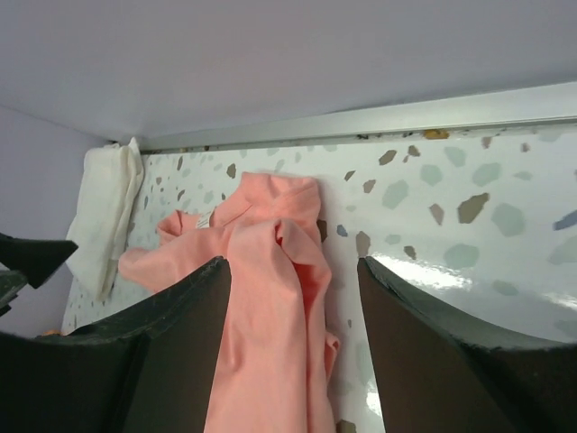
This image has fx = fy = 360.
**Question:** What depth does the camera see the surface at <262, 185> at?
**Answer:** around 0.307m

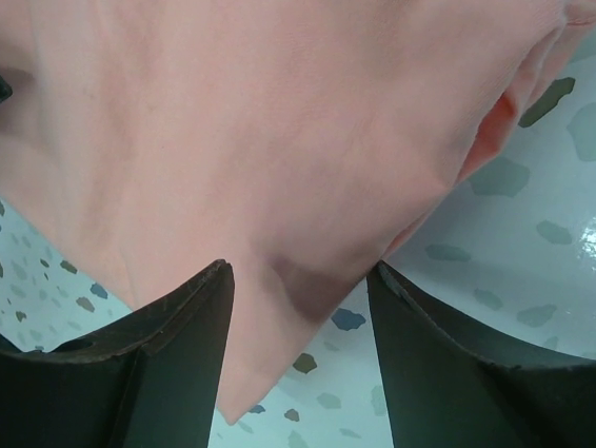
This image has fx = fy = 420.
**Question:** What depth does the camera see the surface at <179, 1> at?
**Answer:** around 0.154m

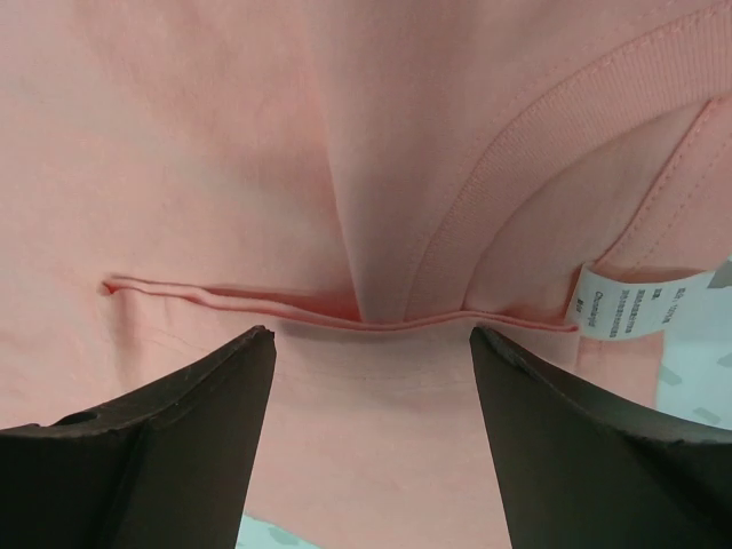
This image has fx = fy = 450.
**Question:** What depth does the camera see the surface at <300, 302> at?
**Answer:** around 0.164m

